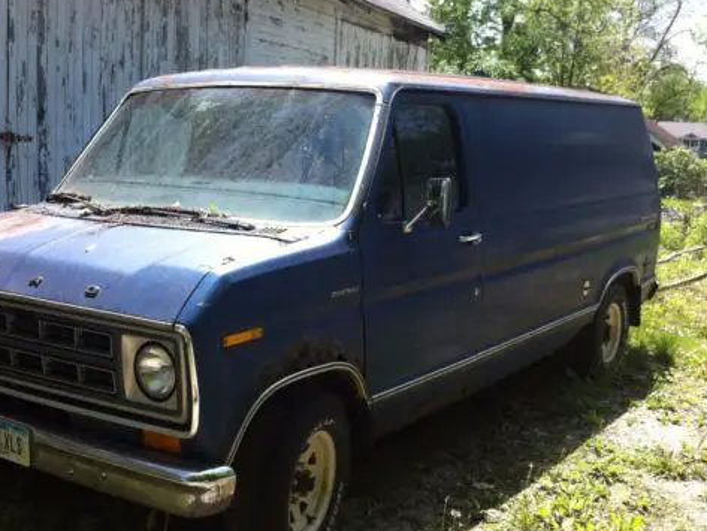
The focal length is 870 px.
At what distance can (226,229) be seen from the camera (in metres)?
3.67

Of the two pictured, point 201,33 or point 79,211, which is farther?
point 201,33

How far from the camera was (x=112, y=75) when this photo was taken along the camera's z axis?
8305 mm

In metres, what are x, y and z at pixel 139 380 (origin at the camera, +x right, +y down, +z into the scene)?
(-0.78, 0.42, 3.15)

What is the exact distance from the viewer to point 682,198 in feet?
71.8

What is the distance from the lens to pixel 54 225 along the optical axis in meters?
3.86

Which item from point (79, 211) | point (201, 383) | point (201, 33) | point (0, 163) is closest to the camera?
point (201, 383)

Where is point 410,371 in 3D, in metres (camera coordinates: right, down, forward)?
(0.28, 0.52, 4.25)

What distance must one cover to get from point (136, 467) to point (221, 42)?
749cm

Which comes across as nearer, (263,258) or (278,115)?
(263,258)

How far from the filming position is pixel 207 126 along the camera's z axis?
14.4ft

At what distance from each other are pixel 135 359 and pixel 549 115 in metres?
3.57

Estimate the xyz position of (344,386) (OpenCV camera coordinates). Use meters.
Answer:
(-0.04, 0.54, 3.83)

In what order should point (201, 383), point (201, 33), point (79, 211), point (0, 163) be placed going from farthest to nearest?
1. point (201, 33)
2. point (0, 163)
3. point (79, 211)
4. point (201, 383)

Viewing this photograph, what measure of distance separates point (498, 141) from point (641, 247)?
2711mm

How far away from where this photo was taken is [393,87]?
4.26m

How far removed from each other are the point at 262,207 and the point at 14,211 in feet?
4.47

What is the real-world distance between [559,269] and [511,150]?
1007mm

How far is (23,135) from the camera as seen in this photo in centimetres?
728

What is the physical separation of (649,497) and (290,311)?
2534 mm

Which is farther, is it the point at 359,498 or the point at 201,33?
the point at 201,33

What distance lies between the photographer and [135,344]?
3.12 m

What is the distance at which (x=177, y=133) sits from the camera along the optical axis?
175 inches
